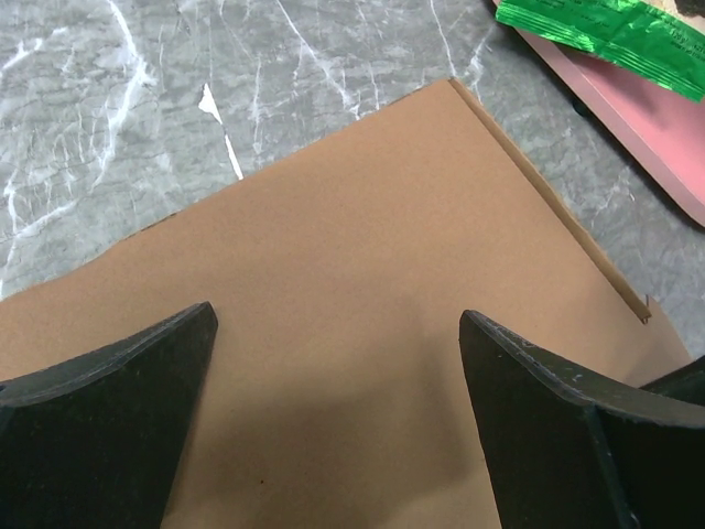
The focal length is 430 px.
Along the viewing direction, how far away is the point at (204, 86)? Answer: about 25.8 cm
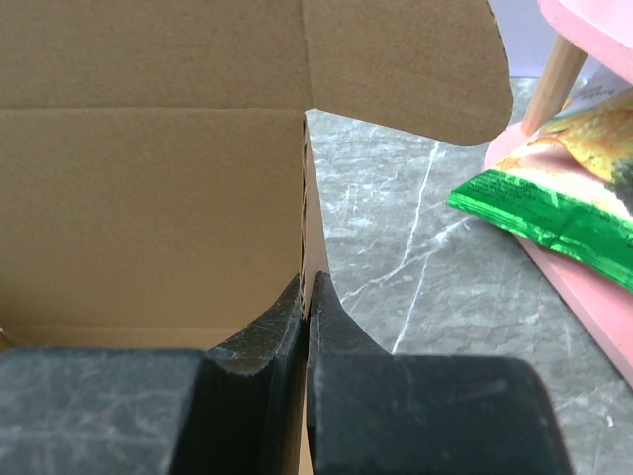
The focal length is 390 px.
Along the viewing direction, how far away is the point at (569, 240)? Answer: about 29.0 cm
